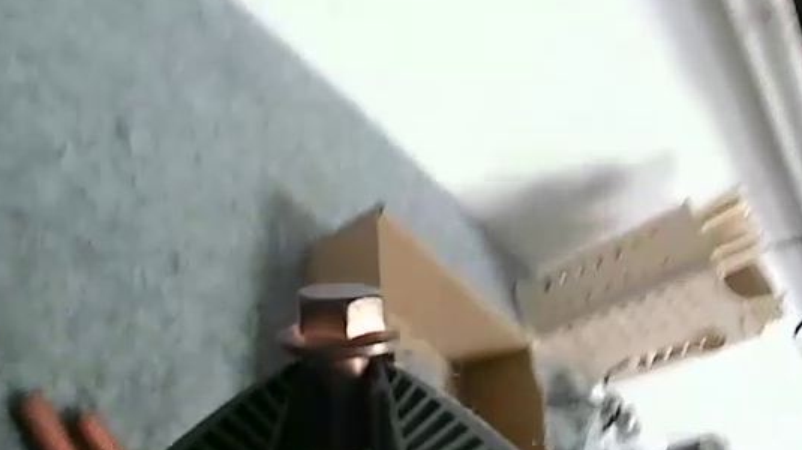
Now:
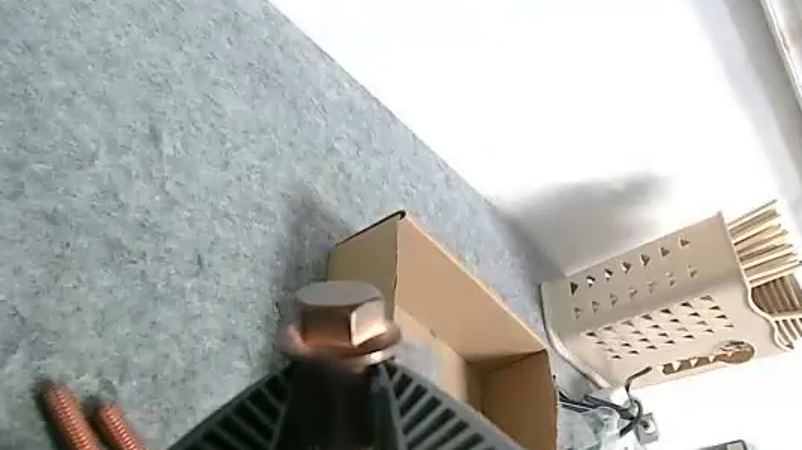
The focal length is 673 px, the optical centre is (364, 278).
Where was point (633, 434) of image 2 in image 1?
[615, 430]
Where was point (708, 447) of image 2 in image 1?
[683, 441]
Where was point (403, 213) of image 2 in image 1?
[382, 210]
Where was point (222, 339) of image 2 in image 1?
[203, 341]
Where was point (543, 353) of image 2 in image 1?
[526, 351]
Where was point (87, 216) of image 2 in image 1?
[55, 214]
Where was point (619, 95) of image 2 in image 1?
[585, 88]
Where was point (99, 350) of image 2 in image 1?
[74, 355]
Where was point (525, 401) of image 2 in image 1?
[511, 396]
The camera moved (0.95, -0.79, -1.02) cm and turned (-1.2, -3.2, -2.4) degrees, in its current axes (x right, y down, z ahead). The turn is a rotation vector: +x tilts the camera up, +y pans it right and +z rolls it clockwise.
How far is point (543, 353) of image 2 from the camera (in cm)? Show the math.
Same point in image 1: (526, 351)
Lens distortion: small
Corrected for the turn = (526, 351) rotated by (1.2, 3.2, 2.4) degrees = (563, 345)
Disparity in x = 563 − 543 = 20 px
Pixels from centre = 563 − 364 = 199 px
Depth = (focal length × move right − pixels from centre × move ahead) / disparity = (673 × 0.95 − 199 × (-1.02)) / 20 = (639.35 − (-202.98)) / 20 = 842.33 / 20 = 42.1 cm
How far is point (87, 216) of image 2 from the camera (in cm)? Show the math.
Same point in image 1: (55, 214)
Lens distortion: small
Corrected for the turn = (55, 214) rotated by (1.2, 3.2, 2.4) degrees = (102, 190)
Disparity in y = 190 − 216 = -26 px
Pixels from centre = 190 − 278 = -88 px
Depth = (focal length × move down − pixels from centre × move ahead) / disparity = (673 × (-0.79) − (-88) × (-1.02)) / (-26) = (-531.67 − 89.76) / (-26) = -621.43 / (-26) = 23.9 cm
